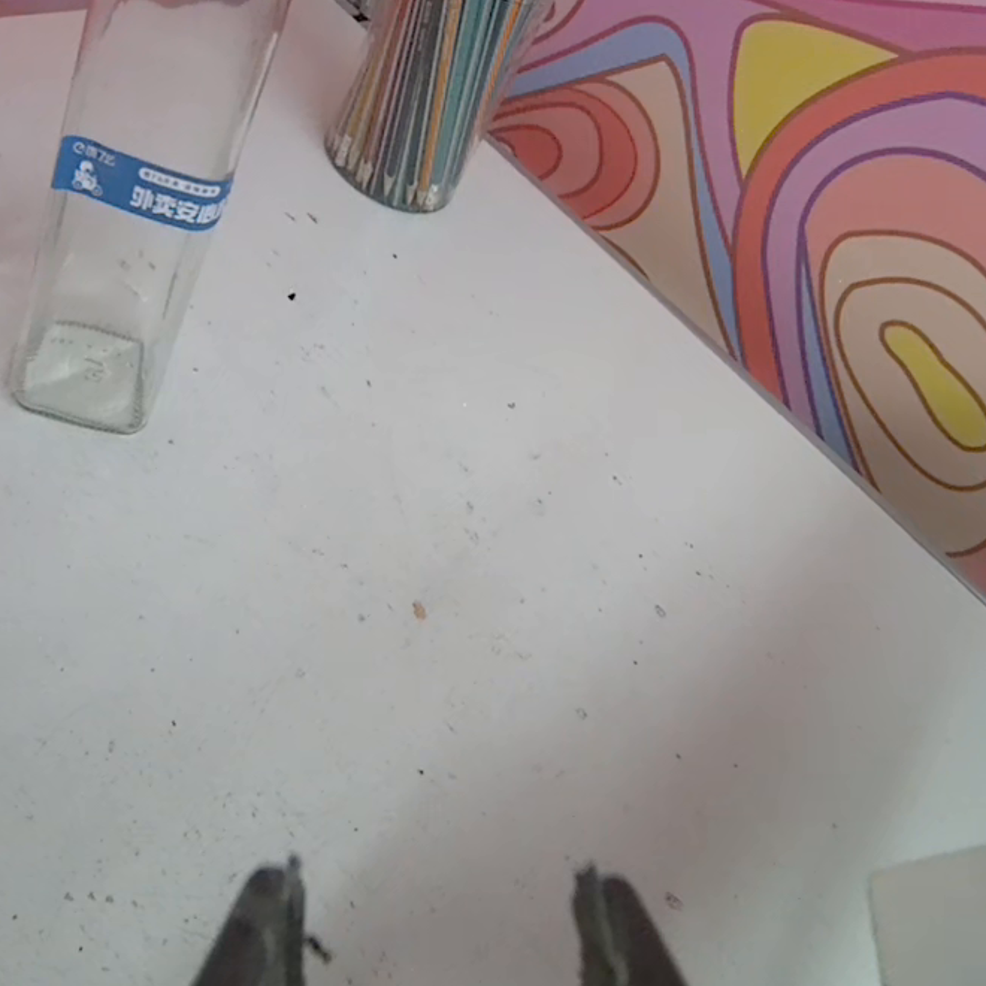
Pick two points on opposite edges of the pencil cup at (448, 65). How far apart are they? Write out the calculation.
Physical size ≈ 7.5 cm
Endpoints: (373, 33), (501, 88)
Apparent size = sqrt((501 - 373)^2 + (88 - 33)^2) = 139 px
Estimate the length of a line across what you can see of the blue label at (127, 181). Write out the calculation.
Physical size ≈ 5.2 cm
Endpoints: (57, 161), (220, 209)
Apparent size = sqrt((220 - 57)^2 + (209 - 161)^2) = 170 px
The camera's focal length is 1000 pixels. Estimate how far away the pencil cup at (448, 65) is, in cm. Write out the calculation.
Distance = focal length * physical size / apparent size = 1000 * 7.5 / 139 = 54.0 cm
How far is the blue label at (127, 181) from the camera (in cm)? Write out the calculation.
Distance = focal length * physical size / apparent size = 1000 * 5.2 / 170 = 30.6 cm
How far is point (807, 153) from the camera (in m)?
0.64
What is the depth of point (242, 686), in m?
0.35
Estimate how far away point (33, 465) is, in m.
0.37
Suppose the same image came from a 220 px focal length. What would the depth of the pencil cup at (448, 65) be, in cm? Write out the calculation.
Distance = focal length * physical size / apparent size = 220 * 7.5 / 139 = 11.9 cm
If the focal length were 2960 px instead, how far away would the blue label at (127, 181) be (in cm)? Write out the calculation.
Distance = focal length * physical size / apparent size = 2960 * 5.2 / 170 = 90.5 cm
